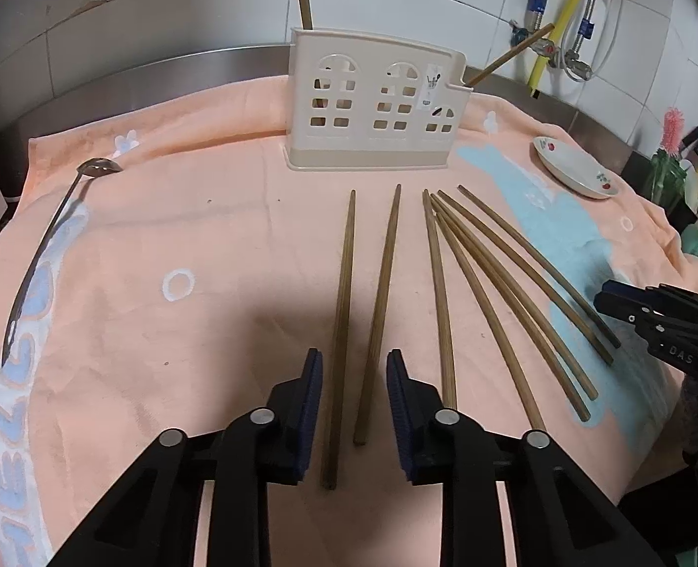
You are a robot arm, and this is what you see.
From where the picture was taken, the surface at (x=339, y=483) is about 5in away.
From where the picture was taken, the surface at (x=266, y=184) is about 10in away.
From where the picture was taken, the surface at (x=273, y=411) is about 3in away.
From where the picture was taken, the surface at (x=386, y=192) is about 11in away.
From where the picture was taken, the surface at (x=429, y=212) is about 11in away.
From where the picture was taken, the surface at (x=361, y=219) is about 10in away.
